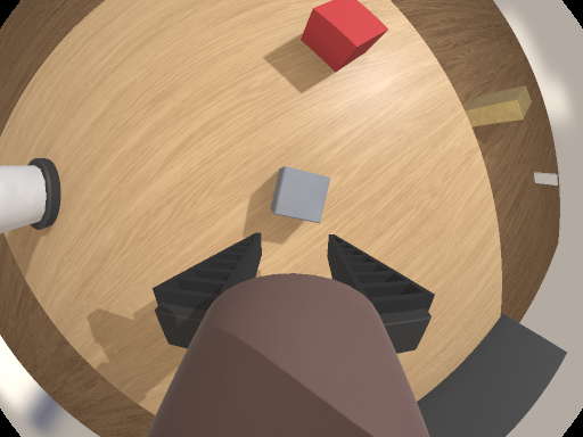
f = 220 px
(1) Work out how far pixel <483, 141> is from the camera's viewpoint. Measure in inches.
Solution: 44.8 in
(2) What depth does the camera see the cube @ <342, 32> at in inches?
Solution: 5.1 in
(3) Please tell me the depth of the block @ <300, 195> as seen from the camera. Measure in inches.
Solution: 6.4 in
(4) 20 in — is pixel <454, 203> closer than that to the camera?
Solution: yes
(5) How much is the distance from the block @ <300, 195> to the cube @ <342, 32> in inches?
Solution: 5.8 in
